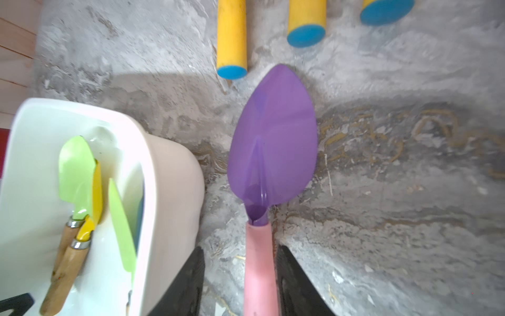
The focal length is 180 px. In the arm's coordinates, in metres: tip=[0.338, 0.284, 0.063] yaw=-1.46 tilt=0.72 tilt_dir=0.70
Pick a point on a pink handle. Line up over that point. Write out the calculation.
Pink handle: pixel (260, 263)
Going straight down, the gripper lands at: (257, 244)
Offset right in the image: about 0.002 m
Offset up in the image: about -0.011 m
Image right, in the arm's axes = (cos(yaw), sin(yaw)) = (cos(-1.46), sin(-1.46)) = (0.111, -0.994)
Image up, in the arm's axes = (-sin(yaw), cos(yaw)) = (0.994, 0.111)
Move = offset right * image right + offset up * image up = 0.002 * (0.111, -0.994) + (-0.011) * (0.994, 0.111) = (-0.011, -0.003) m
Target = tip + move = (0.338, 0.284) + (-0.011, -0.003) = (0.327, 0.281) m
Length of the move = sqrt((-0.011)^2 + (-0.003)^2) = 0.011 m
Lined up before moving (within 0.02 m)? 0.011 < 0.02, so yes
